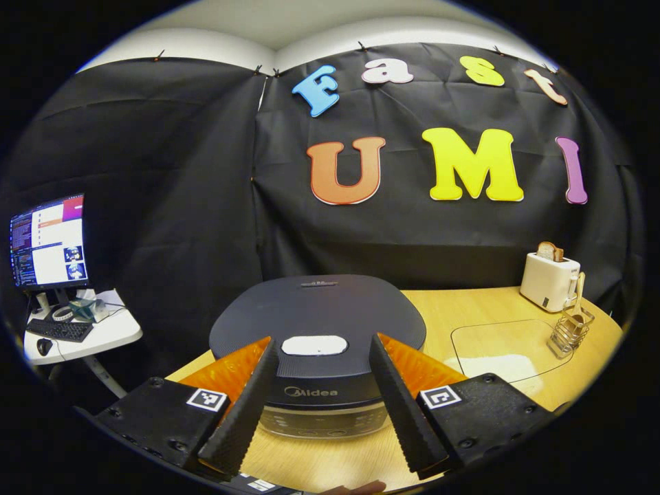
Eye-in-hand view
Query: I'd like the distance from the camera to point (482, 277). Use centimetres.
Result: Point (482, 277) sits about 58.5cm away.
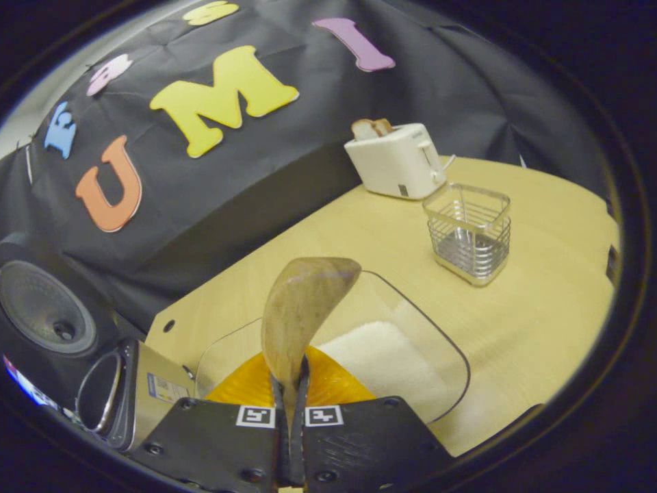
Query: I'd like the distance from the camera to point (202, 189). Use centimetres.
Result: Point (202, 189) sits about 52.9cm away.
